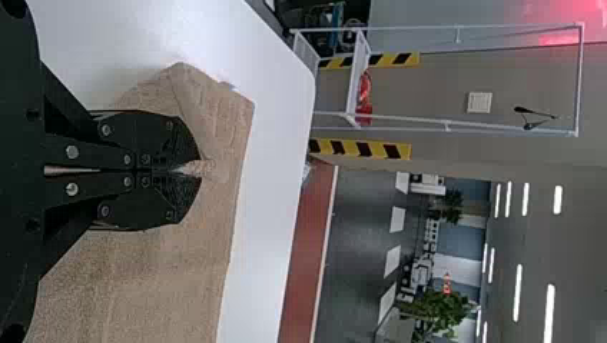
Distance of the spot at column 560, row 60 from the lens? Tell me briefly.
From the viewpoint of this photo, the spot at column 560, row 60 is 66.8 inches away.
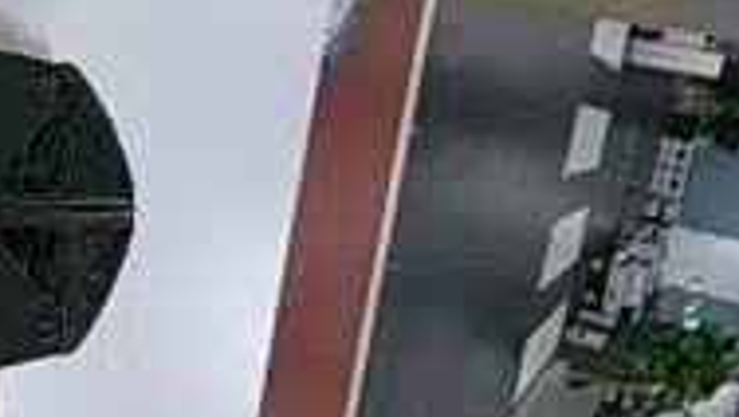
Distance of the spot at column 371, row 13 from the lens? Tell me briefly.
From the viewpoint of this photo, the spot at column 371, row 13 is 99.7 inches away.
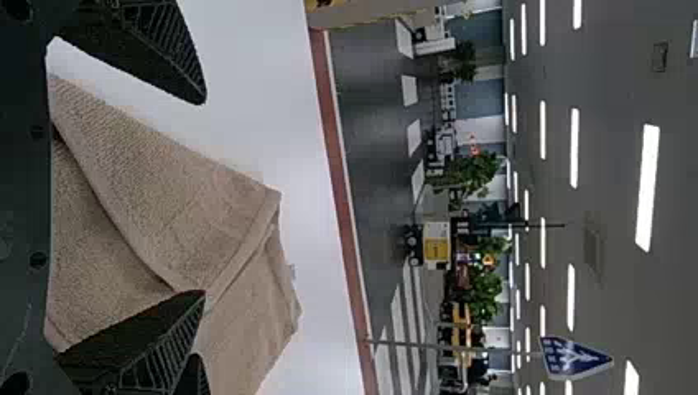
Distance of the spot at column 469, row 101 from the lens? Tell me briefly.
From the viewpoint of this photo, the spot at column 469, row 101 is 450.8 inches away.
